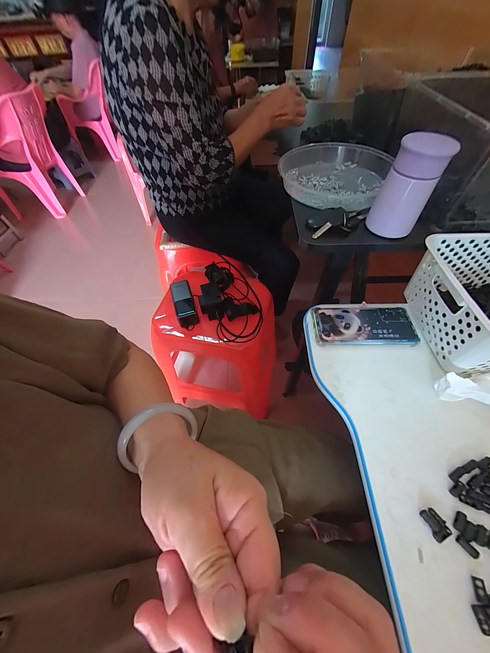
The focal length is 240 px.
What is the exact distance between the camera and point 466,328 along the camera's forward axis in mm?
321

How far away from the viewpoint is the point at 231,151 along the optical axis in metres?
0.575

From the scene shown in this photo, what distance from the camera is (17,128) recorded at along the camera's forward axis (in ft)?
5.558

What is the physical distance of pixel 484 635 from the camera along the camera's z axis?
0.720ft

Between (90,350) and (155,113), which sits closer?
(90,350)

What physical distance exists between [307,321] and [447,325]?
0.201m

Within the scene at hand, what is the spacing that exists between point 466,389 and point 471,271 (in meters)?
0.254

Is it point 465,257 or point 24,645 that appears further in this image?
point 465,257

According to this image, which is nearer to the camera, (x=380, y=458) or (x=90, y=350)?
(x=90, y=350)

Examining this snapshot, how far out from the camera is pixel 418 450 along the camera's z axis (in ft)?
1.024

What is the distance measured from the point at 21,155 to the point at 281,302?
2.412 metres

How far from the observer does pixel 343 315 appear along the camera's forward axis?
1.401ft

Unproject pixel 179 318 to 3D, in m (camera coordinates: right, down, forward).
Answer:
(-0.172, -0.021, 0.625)

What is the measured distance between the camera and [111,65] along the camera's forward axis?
1.819 feet

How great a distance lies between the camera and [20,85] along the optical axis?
1.713 meters

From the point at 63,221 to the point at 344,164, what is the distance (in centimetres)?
260.8

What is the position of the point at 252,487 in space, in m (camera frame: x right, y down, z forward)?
(0.005, 0.097, 0.145)

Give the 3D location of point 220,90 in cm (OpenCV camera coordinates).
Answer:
(-19.0, -183.4, 186.1)

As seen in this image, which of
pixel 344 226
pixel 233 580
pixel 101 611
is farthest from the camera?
pixel 344 226

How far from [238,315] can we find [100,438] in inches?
19.39

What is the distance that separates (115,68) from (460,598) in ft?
3.412

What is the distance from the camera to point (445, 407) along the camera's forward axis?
34.3cm

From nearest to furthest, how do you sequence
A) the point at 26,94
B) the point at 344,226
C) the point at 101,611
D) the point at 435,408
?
the point at 101,611, the point at 435,408, the point at 344,226, the point at 26,94
